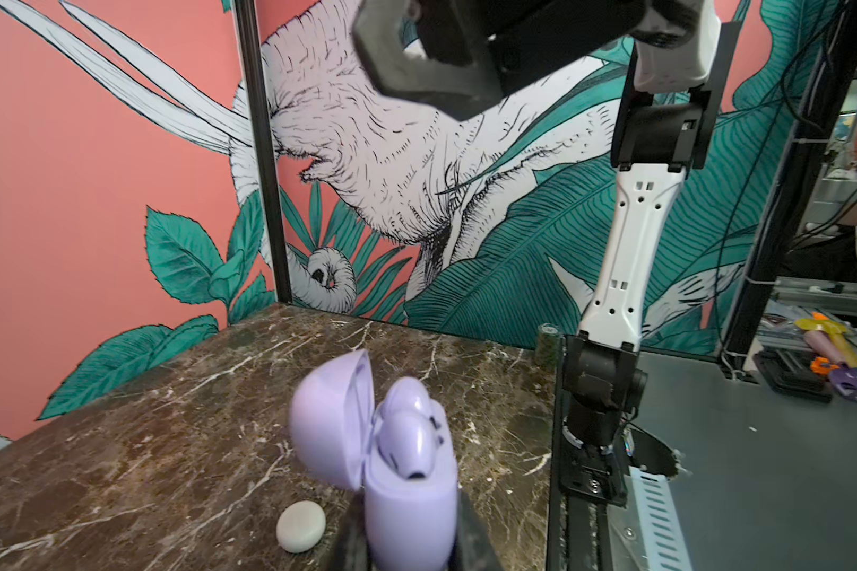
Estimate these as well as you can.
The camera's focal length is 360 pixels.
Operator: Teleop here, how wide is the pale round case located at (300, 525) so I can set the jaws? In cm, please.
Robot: 5 cm
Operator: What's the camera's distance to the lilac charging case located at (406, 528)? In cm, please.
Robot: 7 cm
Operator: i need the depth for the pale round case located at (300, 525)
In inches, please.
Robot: 15 in
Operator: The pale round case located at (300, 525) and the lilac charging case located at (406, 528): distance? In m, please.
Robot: 0.37 m
